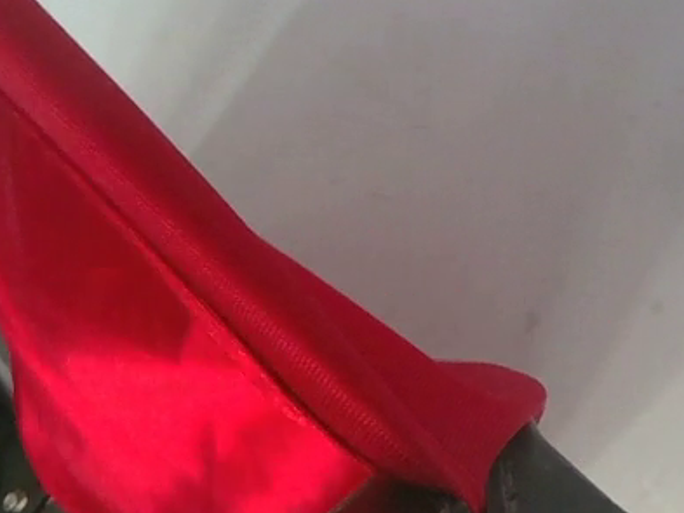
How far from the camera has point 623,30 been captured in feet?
1.320

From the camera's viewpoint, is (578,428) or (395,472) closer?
(395,472)

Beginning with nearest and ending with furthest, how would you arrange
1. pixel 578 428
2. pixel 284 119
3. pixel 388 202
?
pixel 578 428 → pixel 388 202 → pixel 284 119

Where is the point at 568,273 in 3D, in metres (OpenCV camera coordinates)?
(0.125, 0.009, 0.403)

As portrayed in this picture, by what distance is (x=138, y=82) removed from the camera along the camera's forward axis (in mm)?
560

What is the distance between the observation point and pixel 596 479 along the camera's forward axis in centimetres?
38.5

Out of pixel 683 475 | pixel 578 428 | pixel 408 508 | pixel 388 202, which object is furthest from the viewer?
pixel 388 202

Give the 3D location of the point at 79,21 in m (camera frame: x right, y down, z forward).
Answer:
(-0.183, -0.167, 0.591)

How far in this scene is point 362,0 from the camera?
0.482 m

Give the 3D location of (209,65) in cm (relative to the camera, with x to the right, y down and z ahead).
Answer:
(-8.5, -12.7, 53.3)

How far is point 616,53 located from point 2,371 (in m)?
0.479

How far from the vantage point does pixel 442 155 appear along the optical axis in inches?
17.56

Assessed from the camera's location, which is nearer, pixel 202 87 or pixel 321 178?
pixel 321 178

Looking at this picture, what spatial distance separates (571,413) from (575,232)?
0.101m

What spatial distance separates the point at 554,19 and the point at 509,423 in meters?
0.367

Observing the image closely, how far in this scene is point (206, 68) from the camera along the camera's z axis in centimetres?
53.4

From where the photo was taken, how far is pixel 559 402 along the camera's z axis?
0.399 metres

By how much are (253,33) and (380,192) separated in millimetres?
144

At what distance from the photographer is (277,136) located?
0.502 metres

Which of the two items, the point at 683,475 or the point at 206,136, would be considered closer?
the point at 683,475

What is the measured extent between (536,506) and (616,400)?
13.22 inches

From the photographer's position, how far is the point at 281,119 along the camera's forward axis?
0.502m
